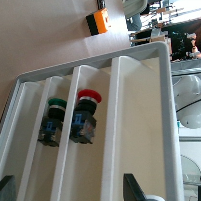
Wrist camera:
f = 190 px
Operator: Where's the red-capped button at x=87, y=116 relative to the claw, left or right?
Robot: right
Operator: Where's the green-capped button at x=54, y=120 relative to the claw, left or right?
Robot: left
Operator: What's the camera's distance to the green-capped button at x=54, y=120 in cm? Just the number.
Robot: 30.1
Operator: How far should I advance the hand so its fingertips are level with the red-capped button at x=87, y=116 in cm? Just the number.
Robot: 10.1
